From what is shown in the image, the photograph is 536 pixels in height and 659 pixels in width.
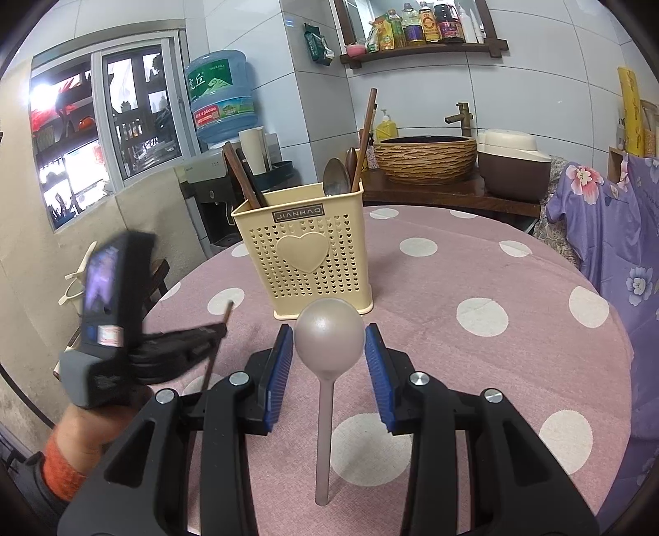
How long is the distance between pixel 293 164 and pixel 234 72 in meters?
0.470

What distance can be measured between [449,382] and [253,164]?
0.833m

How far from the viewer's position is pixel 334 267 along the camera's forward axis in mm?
282

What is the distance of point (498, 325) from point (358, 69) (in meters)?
1.239

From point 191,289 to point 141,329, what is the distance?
0.361m

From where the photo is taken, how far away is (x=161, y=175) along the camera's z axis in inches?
33.52

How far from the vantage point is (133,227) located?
0.786 m

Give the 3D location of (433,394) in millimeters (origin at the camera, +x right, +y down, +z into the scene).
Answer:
(33, 40, 68)

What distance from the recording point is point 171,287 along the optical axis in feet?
3.178

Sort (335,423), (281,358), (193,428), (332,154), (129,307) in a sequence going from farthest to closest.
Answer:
(332,154) → (335,423) → (129,307) → (281,358) → (193,428)

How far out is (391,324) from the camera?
0.943ft

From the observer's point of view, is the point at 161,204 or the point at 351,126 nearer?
the point at 161,204

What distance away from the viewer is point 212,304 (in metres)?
0.392

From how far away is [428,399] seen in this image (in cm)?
6.6

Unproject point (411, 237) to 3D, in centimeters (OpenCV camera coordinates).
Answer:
(15.9, -5.6, 46.4)

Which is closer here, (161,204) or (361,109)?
(161,204)

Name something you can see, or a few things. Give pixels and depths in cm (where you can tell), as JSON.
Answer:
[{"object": "basket", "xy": [305, 252], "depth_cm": 27.1}, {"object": "chopstick", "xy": [211, 363]}, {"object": "woven basin", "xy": [424, 157], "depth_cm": 66.6}, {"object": "grey spoon", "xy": [330, 342], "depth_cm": 11.7}, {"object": "round table", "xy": [474, 330], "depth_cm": 24.7}]

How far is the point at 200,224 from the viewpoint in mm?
1055
